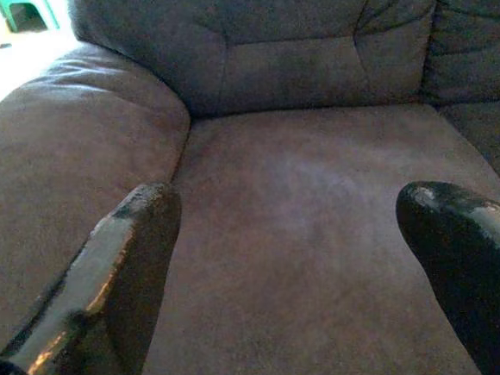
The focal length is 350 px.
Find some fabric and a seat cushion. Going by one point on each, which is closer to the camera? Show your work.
Fabric: pixel (238, 46), depth: about 60.1 cm
Seat cushion: pixel (299, 291), depth: about 37.6 cm
Compare the depths: 37.6 < 60.1
Closer: seat cushion
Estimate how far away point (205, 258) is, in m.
0.41
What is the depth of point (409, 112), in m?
0.63
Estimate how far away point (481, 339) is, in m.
0.07
